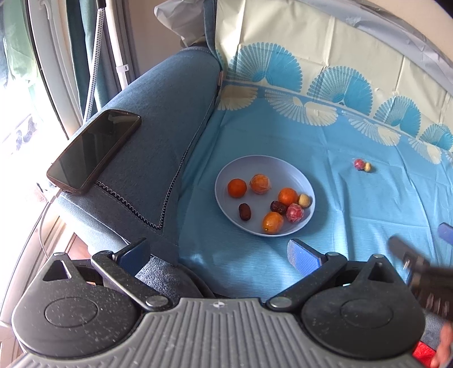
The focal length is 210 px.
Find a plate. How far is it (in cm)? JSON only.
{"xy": [226, 173], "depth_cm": 41.9}
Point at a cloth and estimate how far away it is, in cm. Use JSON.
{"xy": [325, 175], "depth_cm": 45.5}
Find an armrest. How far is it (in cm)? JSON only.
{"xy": [158, 124], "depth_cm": 33.5}
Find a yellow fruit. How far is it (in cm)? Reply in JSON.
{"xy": [367, 167], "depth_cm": 45.6}
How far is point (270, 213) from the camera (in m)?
0.349
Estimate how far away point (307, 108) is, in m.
0.642
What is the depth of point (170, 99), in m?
0.385
